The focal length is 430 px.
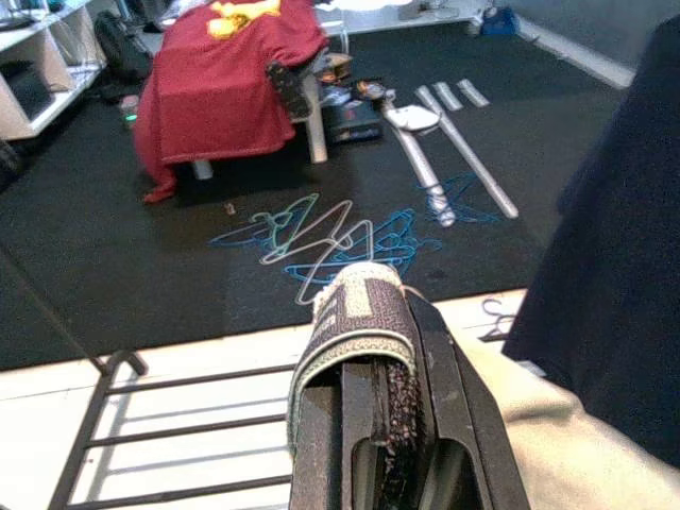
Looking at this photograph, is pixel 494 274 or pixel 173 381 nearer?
pixel 173 381

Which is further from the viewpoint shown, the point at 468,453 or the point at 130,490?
the point at 130,490

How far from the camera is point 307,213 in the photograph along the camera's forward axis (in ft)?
4.583

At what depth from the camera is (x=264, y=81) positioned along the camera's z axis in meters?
1.276

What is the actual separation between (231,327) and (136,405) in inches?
10.31

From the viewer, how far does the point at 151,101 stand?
4.398 feet

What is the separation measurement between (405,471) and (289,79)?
1236 millimetres

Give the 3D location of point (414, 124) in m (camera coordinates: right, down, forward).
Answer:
(0.304, -0.517, 1.761)

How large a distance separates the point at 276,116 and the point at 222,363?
74.0cm

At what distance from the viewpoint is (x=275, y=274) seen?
119.7 cm

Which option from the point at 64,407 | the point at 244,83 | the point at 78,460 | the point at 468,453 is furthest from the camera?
the point at 244,83

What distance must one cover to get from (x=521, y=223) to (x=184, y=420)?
103.4cm

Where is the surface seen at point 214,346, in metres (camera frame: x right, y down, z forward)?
(-0.301, 0.227, 1.037)

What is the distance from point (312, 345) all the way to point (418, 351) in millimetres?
19

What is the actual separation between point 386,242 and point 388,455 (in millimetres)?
1200

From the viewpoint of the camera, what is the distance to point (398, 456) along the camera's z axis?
0.065 metres

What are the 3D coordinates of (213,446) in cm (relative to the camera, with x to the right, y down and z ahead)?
(-25.0, 38.2, 85.0)

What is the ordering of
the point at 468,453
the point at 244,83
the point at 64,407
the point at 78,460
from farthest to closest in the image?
the point at 244,83
the point at 64,407
the point at 78,460
the point at 468,453

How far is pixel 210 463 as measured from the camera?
82.7 cm

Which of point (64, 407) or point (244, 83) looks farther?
point (244, 83)

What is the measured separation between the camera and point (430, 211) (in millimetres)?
1349

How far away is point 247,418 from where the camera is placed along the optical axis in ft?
2.909

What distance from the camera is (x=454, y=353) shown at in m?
0.078
